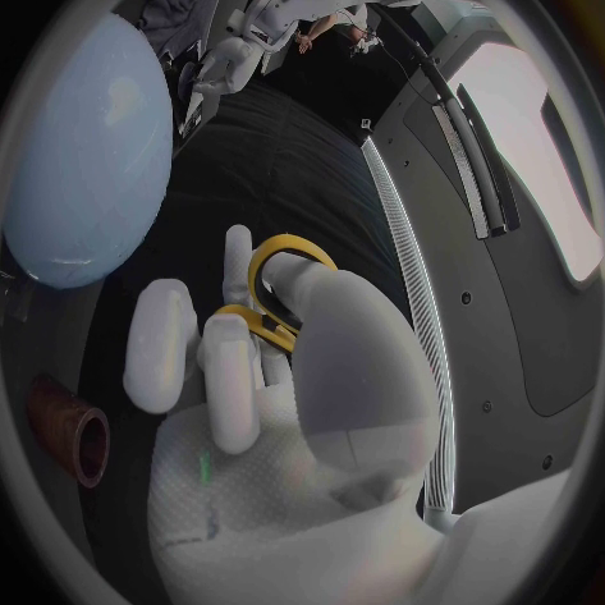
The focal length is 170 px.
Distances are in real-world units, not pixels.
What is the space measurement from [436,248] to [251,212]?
146.4cm

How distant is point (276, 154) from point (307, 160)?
299mm

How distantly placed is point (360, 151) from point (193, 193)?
8.314ft

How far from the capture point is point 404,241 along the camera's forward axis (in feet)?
4.941

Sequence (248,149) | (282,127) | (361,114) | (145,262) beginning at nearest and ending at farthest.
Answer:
(145,262)
(248,149)
(282,127)
(361,114)

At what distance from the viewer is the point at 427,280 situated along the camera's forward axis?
4.126 ft

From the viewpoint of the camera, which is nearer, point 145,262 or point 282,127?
point 145,262

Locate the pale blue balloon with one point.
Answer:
(81, 149)

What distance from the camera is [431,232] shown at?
124.7 centimetres

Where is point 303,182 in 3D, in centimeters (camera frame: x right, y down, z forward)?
(1.2, -66.7, 108.7)

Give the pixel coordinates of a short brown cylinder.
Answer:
(72, 431)

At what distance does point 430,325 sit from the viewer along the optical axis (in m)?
1.194

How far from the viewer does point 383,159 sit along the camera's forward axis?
6.026 ft

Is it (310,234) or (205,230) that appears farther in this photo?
(310,234)

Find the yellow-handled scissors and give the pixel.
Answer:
(280, 301)

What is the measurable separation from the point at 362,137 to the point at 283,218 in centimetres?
240.3

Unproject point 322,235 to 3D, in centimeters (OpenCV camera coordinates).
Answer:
(12.5, -32.2, 101.2)

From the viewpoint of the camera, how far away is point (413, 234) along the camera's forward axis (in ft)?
4.643

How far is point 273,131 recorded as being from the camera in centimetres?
113.5

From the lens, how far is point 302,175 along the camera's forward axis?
1105 millimetres
